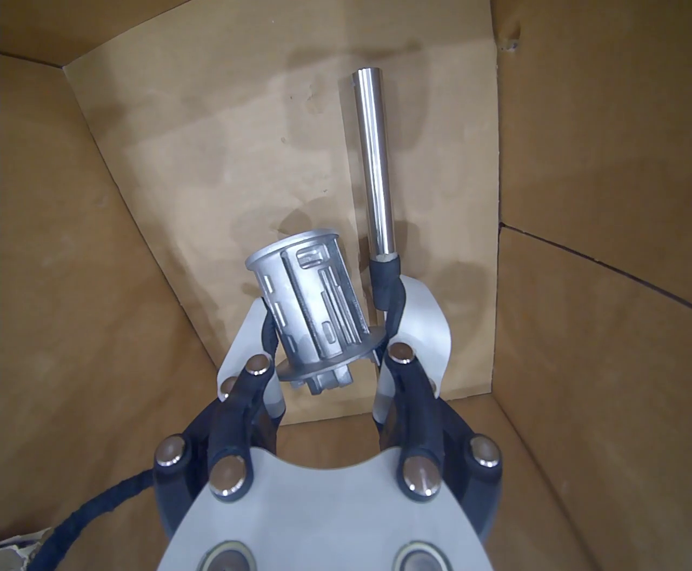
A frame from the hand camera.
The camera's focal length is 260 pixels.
In this picture, how far from the camera is the box seen at (567, 161)? A rough figure will do. It's 91 mm away.
which is nearer, the spot at (247, 362) or the spot at (128, 540) The spot at (247, 362) is nearer the lens.
How much distance separates the camera from the cylinder seen at (310, 292)? A rough figure will do. Roughly 106 mm from the viewpoint.
Please report the distance between the lens and the rod seen at (373, 161). A rough figure will do. 129 mm or so.
For this image, determine the depth of the spot at (587, 221). A rough figure will do. It's about 90 mm away.
please estimate depth for the spot at (197, 163)
A rough figure will do. 141 mm or so.
Check whether the distance from the camera to the spot at (572, 451) exceeds 54 mm. Yes.
Tell me the distance between the camera and the spot at (57, 220). A rough figure will do. The camera is 111 mm from the spot at (57, 220).
